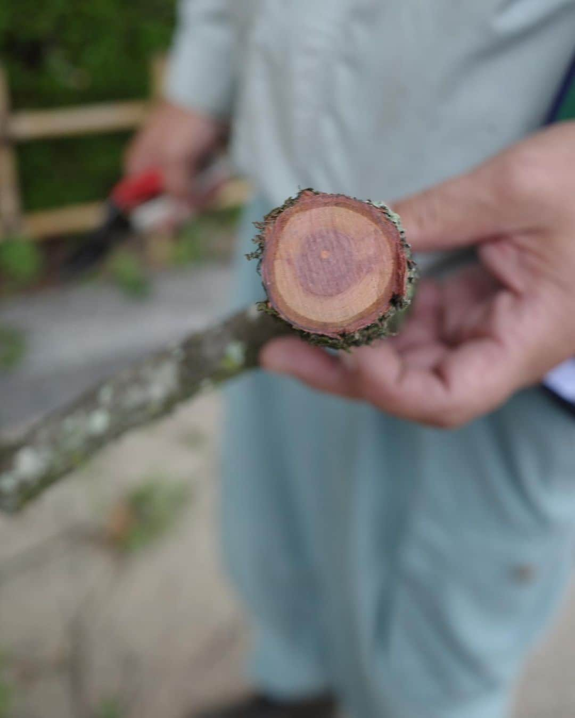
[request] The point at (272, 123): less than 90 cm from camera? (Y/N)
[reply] Y
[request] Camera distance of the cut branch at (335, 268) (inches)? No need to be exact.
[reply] 13 in
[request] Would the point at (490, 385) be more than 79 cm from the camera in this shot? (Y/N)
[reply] N
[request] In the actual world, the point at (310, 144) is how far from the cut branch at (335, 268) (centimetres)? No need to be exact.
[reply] 13 cm
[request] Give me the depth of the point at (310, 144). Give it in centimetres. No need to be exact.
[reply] 44 cm
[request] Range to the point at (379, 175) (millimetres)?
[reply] 427 mm
